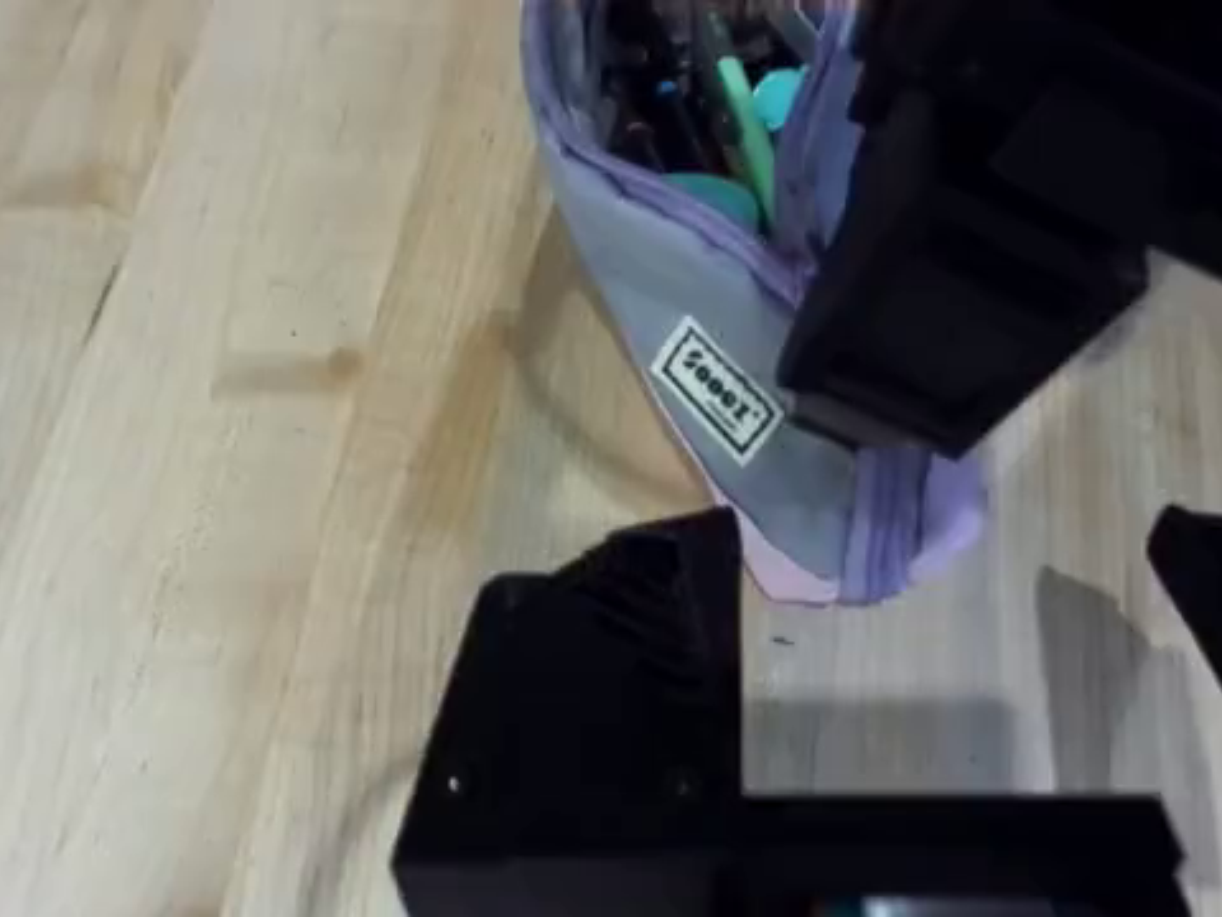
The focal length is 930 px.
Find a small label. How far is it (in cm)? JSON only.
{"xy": [729, 403], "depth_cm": 24.3}
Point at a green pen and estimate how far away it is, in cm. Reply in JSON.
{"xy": [729, 85], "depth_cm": 29.2}
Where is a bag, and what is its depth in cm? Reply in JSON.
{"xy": [859, 518], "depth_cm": 23.8}
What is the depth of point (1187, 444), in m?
0.302
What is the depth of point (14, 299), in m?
0.306
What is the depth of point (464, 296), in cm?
31.2
